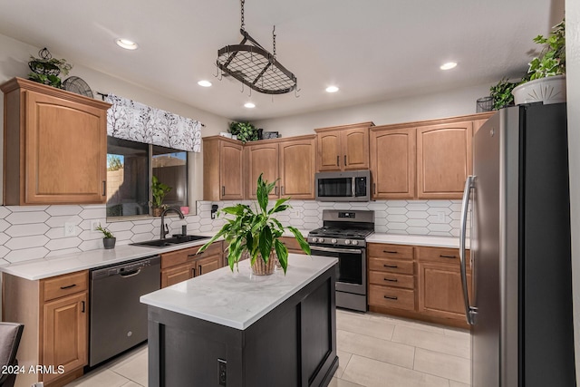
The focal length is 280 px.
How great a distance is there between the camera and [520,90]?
3.84 feet

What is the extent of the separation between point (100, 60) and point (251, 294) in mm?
2706

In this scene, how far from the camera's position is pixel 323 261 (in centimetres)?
216

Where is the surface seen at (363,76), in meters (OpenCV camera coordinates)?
(0.83, -1.31, 3.13)

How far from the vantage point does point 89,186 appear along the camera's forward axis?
98.9 inches

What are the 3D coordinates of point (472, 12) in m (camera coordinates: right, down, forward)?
(1.33, -1.32, 2.03)

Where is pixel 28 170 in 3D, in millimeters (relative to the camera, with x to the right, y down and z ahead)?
(-2001, -173, 2135)

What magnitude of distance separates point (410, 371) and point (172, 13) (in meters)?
3.36

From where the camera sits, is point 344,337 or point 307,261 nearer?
point 307,261

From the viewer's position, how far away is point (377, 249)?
133 inches

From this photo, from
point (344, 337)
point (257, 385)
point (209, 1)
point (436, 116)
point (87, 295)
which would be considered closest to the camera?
point (257, 385)

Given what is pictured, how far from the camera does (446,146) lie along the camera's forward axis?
3.29 m

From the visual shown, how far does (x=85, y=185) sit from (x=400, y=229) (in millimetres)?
3639

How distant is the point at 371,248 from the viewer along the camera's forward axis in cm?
341

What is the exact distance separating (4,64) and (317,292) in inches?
122

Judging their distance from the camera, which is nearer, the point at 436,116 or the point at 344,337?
the point at 344,337

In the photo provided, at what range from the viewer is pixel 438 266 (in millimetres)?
3084

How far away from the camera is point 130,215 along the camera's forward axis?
334 cm

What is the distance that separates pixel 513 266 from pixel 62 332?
2.86 m

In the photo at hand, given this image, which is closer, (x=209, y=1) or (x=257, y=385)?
(x=257, y=385)

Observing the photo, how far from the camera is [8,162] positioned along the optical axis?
2230 millimetres

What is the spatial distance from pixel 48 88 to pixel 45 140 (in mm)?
417

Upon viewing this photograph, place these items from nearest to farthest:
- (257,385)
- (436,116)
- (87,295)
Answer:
(257,385) < (87,295) < (436,116)
